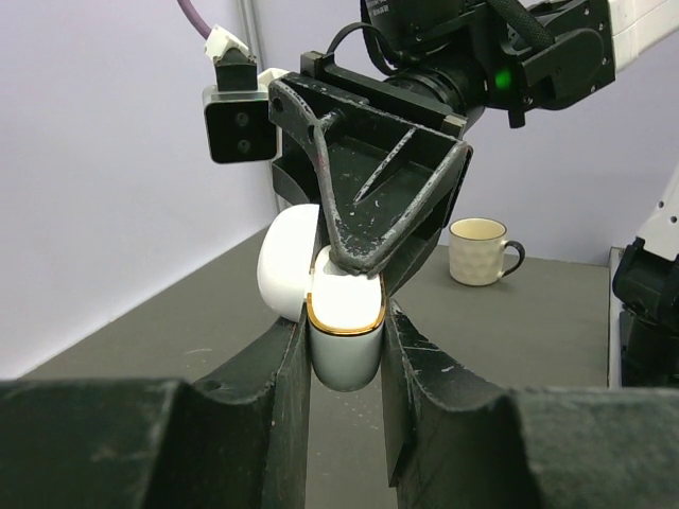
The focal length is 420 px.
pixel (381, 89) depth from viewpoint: 196 mm
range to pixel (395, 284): 178 mm
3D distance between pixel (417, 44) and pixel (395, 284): 149 mm
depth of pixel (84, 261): 663 mm
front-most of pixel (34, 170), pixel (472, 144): pixel (34, 170)
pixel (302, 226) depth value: 129 mm
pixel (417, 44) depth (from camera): 238 mm
